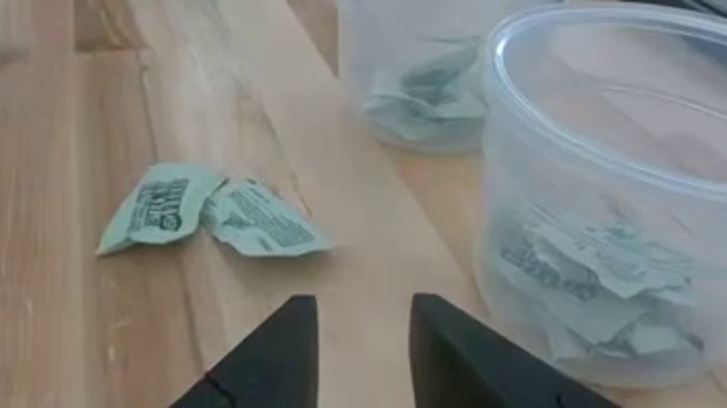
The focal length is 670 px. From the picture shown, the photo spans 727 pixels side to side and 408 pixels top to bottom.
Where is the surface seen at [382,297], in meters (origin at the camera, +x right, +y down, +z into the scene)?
(0.006, 0.032, 0.238)

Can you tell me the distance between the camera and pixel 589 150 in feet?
0.52

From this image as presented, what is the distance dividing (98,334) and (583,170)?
6.00 inches

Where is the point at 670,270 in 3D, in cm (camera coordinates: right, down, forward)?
(7.5, 1.6, 17.6)

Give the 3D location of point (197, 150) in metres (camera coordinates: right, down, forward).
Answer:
(-0.074, -0.024, 0.299)

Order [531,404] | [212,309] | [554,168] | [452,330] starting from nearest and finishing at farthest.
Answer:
[531,404] → [452,330] → [554,168] → [212,309]

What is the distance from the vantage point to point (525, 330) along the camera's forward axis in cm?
22.1

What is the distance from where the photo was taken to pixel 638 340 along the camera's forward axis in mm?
199

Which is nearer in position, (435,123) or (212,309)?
(212,309)

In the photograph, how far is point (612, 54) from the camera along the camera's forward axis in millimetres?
231

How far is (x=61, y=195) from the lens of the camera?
264mm

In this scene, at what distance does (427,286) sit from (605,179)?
9.7cm

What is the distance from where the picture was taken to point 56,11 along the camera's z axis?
0.40 metres

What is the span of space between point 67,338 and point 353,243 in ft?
0.35

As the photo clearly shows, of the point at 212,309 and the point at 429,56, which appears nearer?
the point at 212,309

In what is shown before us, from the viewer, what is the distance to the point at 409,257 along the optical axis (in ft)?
0.84

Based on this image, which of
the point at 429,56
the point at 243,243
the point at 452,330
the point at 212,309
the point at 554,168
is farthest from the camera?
the point at 429,56

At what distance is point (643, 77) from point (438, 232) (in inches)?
3.55

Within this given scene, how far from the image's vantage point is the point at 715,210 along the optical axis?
0.15 m

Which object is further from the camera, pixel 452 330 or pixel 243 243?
pixel 243 243

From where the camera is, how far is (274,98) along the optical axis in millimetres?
341

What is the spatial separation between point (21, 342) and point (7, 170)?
3.92 inches

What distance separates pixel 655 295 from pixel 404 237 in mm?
101
